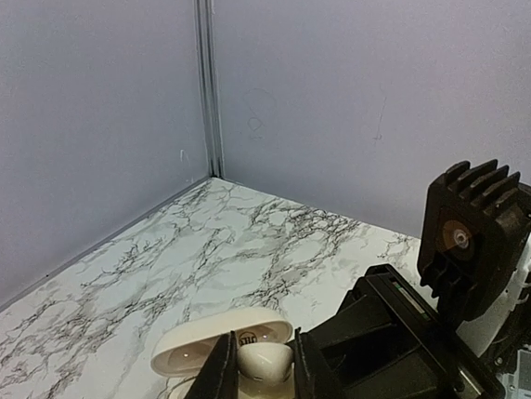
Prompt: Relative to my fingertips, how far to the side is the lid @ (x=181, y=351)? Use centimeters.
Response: That's 3.0 centimeters to the left.

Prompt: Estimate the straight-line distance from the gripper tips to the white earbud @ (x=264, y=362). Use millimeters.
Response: approx 7 millimeters

